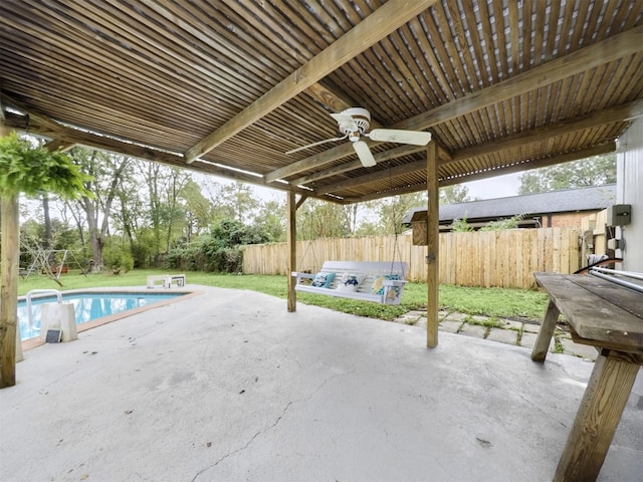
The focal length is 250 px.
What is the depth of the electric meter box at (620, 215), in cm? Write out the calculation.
Edges: (606, 215), (631, 215)
Real size: about 27.4 cm
Size in pixels = 631 - 606 = 25 px
Depth = focal length * real size / size in pixels = 250 * 27.4 / 25 = 274.0 cm
